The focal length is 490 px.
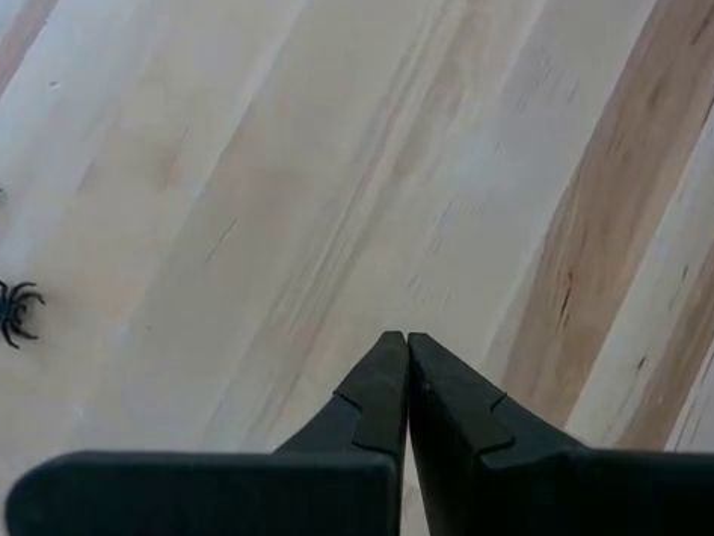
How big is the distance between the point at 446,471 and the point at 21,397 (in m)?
0.19

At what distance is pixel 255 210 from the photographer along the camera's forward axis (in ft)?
0.65

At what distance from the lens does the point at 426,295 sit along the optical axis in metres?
0.20

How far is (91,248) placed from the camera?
7.66 inches

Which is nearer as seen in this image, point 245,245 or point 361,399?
point 361,399

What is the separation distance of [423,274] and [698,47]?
6.36 inches

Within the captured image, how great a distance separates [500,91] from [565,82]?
30 mm

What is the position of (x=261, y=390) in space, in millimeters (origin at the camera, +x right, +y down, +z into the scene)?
(-38, 49, 196)

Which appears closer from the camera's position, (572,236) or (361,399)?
(361,399)

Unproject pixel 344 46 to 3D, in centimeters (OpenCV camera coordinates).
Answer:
(-0.5, -9.3, 20.5)

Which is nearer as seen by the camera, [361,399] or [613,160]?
[361,399]

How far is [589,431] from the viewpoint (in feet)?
0.67

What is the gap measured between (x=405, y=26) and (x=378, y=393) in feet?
0.59

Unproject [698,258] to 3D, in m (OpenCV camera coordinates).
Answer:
(0.150, -0.004, 0.210)

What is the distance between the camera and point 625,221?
8.21 inches

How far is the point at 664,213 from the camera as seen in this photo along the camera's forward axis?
210 millimetres

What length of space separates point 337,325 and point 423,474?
0.12 metres

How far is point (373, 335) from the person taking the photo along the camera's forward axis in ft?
0.66

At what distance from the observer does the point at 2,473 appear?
0.19 meters

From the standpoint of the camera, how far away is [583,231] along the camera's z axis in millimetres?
207
